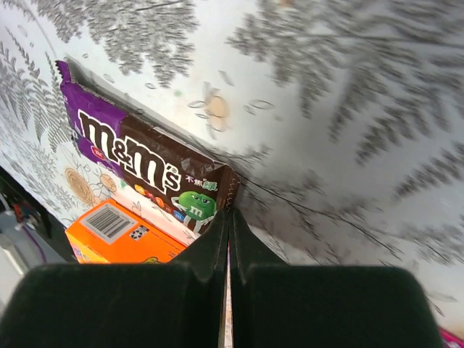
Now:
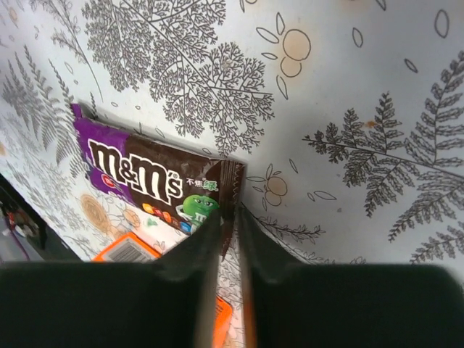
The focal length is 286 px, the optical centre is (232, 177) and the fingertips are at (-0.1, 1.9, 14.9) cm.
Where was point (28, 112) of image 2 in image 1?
[5, 92]
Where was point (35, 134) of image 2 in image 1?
[15, 115]
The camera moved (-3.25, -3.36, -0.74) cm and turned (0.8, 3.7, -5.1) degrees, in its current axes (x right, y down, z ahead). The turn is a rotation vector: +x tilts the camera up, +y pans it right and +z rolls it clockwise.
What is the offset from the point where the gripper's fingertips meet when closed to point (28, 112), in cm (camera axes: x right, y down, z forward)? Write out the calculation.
Same point in image 1: (5, 92)
Lens distortion: small
Without the rotation = (5, 92) rotated by (-0.8, -3.7, 5.1) degrees = (-17, 70)
Parallax in x = -17 - 28 = -45 px
Pixels from centre = -17 - 232 = -249 px
Depth = (focal length × move right - pixels from centre × move ahead) / parallax = (286 × (-3.25) - (-249) × (-0.74)) / (-45) = (-929.5 - 184.26) / (-45) = -1113.76 / (-45) = 24.8 cm
Right of the camera ≈ -18.0 cm
Down from the camera ≈ -5.7 cm
Offset = (right, down, depth) - fingertips = (-18.0, -5.7, 24.8) - (-0.1, 1.9, 14.9) = (-17.9, -7.6, 9.9) cm
Is that point where the fingertips would close? no
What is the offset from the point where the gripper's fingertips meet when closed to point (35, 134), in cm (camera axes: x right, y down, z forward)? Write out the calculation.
Same point in image 1: (15, 115)
Lens distortion: small
Without the rotation = (15, 115) rotated by (-0.8, -3.7, 5.1) degrees = (-8, 95)
Parallax in x = -8 - 35 = -43 px
Pixels from centre = -8 - 232 = -240 px
Depth = (focal length × move right - pixels from centre × move ahead) / parallax = (286 × (-3.25) - (-240) × (-0.74)) / (-43) = (-929.5 - 177.6) / (-43) = -1107.1 / (-43) = 25.7 cm
Right of the camera ≈ -17.9 cm
Down from the camera ≈ -3.9 cm
Offset = (right, down, depth) - fingertips = (-17.9, -3.9, 25.7) - (-0.1, 1.9, 14.9) = (-17.8, -5.8, 10.8) cm
Is that point where the fingertips would close? no
